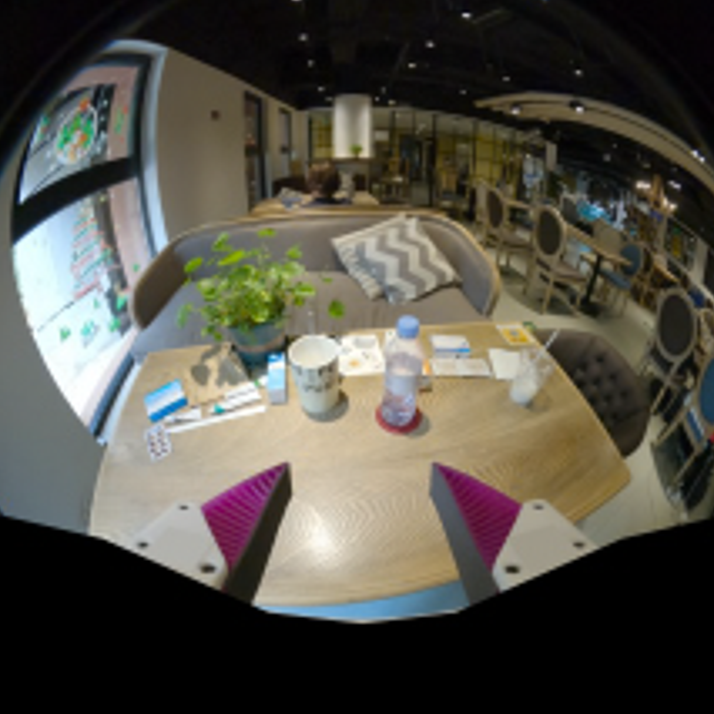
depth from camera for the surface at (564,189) 4372 millimeters
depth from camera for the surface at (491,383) 634 millimeters
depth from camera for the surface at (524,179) 4910 millimeters
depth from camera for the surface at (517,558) 61 millimeters
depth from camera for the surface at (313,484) 449 millimeters
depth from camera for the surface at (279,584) 309 millimeters
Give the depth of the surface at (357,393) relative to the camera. 612 millimeters
